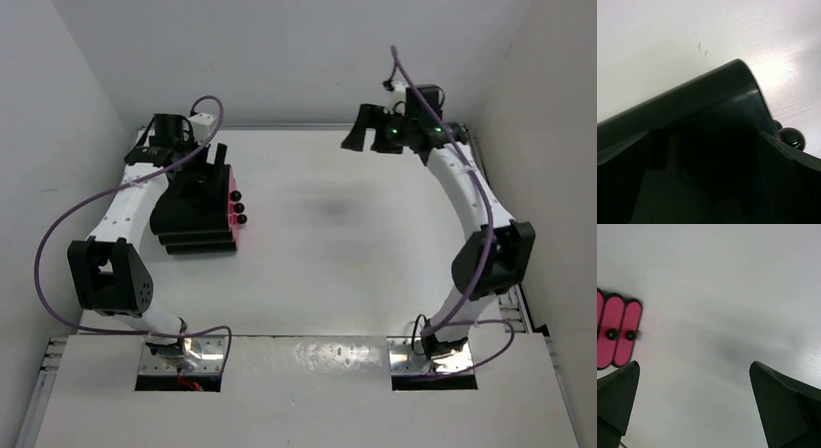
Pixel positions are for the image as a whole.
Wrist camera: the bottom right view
Operator: How far off is the point at (692,335) from whoever took this picture? A rough figure will do.
Robot: 44 centimeters
Operator: How far into the scene is the drawers at (603,334), counting from the camera? A rough figure will do.
Robot: 41 centimeters
Operator: Judging from the image, how far is the point at (778,253) from the drawers at (603,334)? A rough figure will do.
Robot: 41 centimeters
